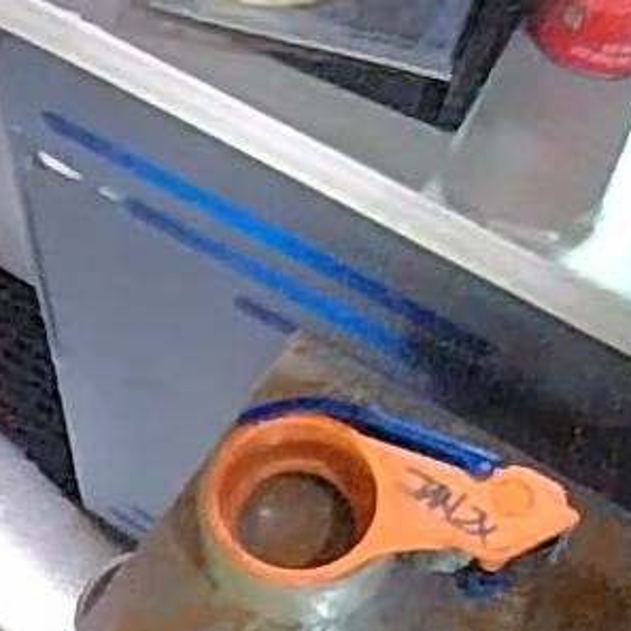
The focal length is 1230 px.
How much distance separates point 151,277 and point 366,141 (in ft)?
0.801

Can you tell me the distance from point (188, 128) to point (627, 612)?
0.314 metres

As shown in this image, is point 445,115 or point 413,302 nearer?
point 445,115

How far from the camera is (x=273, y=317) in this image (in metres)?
0.735

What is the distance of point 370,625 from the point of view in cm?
55.9

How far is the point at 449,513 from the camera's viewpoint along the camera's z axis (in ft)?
1.747

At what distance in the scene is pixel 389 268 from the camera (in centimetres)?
62.5

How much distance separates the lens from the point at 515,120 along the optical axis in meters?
0.589

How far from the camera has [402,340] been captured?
0.662 meters

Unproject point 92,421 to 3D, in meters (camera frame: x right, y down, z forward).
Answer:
(-0.194, 0.092, 1.054)

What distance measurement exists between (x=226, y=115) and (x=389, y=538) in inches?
8.55

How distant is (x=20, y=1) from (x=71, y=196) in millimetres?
159

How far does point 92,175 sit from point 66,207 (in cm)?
5.4

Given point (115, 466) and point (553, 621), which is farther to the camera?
point (115, 466)

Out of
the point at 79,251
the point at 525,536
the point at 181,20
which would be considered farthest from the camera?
the point at 79,251

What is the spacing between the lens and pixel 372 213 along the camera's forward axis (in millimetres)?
595

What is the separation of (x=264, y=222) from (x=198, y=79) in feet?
0.311

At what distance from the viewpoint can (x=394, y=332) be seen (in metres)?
0.665

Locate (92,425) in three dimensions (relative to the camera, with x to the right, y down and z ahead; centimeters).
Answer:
(-19.5, 9.6, 105.8)

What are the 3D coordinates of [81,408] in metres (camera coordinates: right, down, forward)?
(-0.199, 0.079, 1.034)

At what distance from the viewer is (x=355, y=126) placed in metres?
0.589

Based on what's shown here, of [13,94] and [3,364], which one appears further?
[3,364]

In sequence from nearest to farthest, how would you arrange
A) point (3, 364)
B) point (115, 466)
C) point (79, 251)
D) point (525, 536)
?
point (525, 536) → point (79, 251) → point (115, 466) → point (3, 364)
